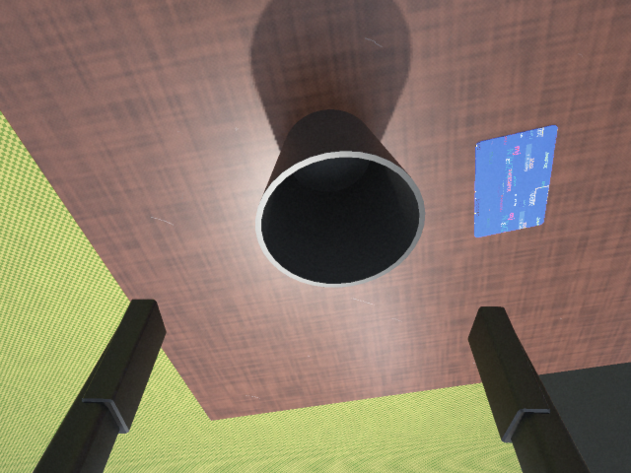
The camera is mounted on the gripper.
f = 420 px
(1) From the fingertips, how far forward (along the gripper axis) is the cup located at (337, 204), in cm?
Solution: About 15.9 centimetres along the axis.
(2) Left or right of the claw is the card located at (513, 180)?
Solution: Confirmed: right.
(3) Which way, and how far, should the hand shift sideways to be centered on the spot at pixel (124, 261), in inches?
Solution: About 6.2 inches to the left, I think.
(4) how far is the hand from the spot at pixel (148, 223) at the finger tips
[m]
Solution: That's about 0.229 metres.
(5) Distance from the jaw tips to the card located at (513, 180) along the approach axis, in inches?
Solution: 7.3 inches along the approach axis.
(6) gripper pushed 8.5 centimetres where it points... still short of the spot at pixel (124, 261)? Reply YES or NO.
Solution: YES
